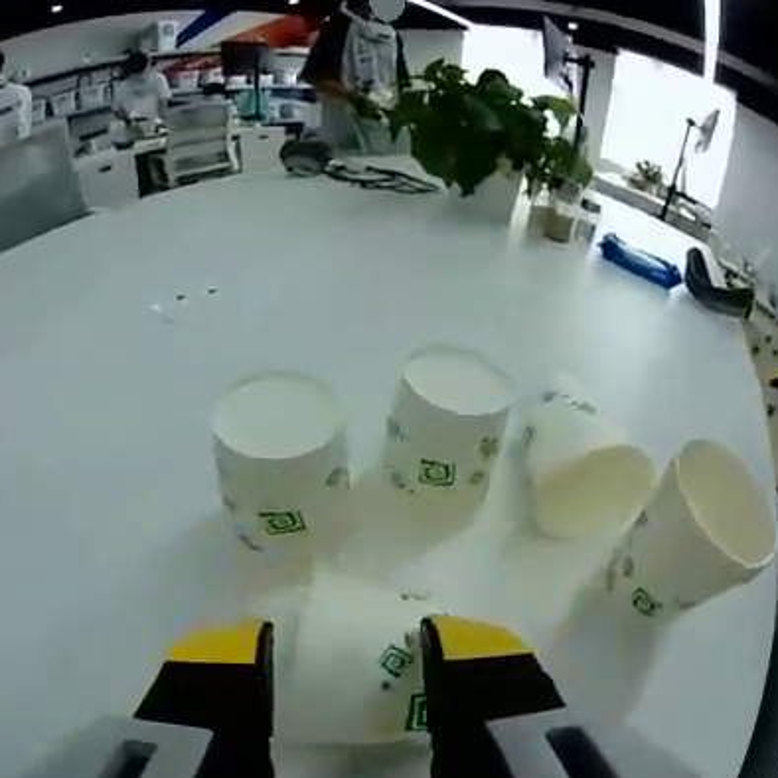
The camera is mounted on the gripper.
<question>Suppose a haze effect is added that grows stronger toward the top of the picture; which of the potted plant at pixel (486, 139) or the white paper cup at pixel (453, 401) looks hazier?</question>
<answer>the potted plant</answer>
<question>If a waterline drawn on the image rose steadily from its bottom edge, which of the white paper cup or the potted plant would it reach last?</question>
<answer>the potted plant</answer>
